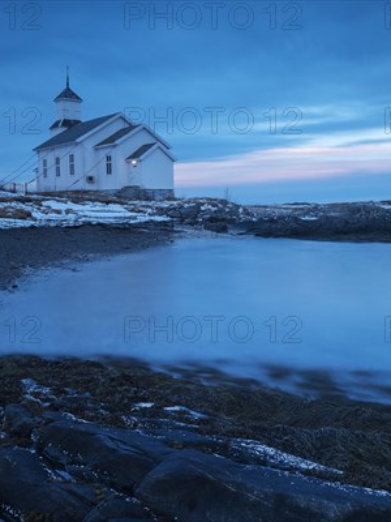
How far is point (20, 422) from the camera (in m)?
3.104
